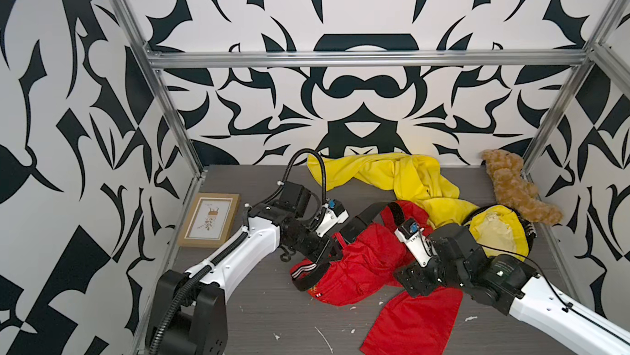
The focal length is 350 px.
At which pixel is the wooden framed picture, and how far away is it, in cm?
(209, 220), 106.6 cm
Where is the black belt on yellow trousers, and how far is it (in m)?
(531, 236), 1.020 m
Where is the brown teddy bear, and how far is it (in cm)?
(512, 188), 106.9 cm
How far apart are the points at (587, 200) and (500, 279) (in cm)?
62.6
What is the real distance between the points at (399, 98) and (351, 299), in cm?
61.2
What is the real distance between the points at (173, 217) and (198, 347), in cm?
79.7
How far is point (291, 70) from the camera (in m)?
0.99
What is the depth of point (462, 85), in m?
1.04
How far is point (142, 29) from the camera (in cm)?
88.9
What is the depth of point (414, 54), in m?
0.95
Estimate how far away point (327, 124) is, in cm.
113.6
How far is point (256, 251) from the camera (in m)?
0.57
